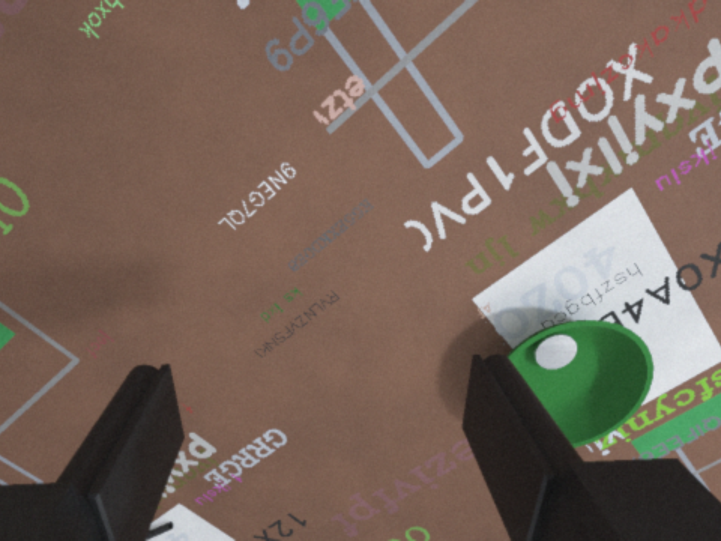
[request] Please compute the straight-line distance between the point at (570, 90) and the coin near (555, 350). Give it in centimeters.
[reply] 12
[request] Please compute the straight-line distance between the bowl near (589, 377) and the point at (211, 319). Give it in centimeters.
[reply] 20
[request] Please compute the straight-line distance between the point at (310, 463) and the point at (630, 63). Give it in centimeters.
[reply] 25
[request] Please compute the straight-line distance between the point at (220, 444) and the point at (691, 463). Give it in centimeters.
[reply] 28
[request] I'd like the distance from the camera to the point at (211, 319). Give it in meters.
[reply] 0.20
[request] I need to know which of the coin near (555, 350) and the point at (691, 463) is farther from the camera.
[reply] point at (691, 463)
